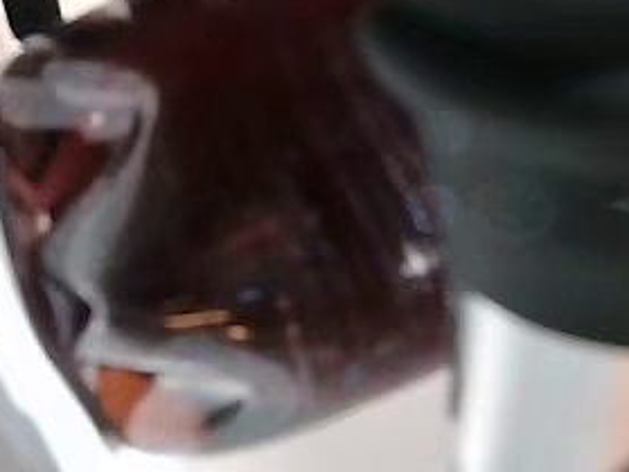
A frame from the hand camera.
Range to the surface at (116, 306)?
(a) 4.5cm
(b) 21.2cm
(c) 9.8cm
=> c
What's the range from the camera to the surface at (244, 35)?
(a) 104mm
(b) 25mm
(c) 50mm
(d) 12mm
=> a
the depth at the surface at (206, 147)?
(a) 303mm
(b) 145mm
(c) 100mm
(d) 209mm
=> c
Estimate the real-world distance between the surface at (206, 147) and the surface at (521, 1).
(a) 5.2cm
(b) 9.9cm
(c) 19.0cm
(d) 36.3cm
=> a
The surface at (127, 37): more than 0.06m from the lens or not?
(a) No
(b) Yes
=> b
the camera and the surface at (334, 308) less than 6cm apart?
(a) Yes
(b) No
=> b
